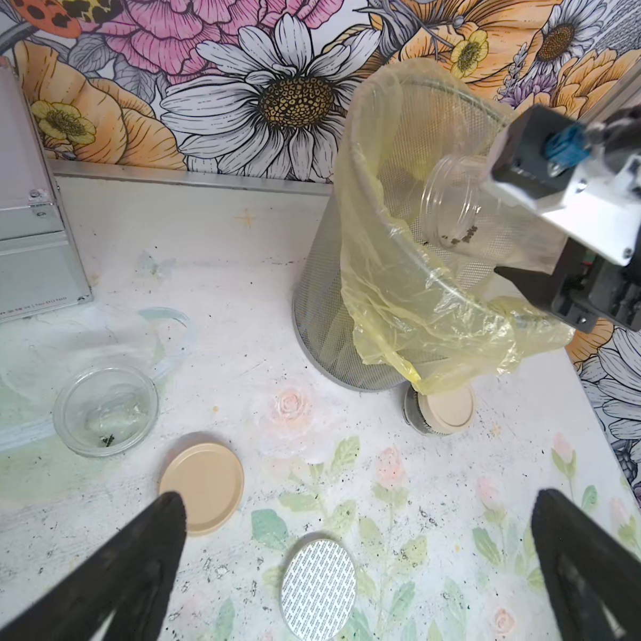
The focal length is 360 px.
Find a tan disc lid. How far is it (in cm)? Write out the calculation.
Position in the image: (202, 473)
Edges: (182, 452), (228, 518)
Apparent size = √((228 - 182)² + (518 - 452)²) = 80 px
Real size ≈ 7.8 cm
Depth = focal length × real size / apparent size = 360 × 7.8 / 80 = 35.1 cm
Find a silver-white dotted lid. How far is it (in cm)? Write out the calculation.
Position in the image: (320, 584)
Edges: (281, 589), (356, 589)
Apparent size = 356 - 281 = 75 px
Real size ≈ 8.0 cm
Depth = focal length × real size / apparent size = 360 × 8.0 / 75 = 38.4 cm
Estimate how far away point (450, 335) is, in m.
0.251
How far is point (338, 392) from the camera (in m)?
0.479
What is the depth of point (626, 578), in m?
0.065
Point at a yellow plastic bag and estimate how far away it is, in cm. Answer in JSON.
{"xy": [427, 328], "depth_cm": 25.7}
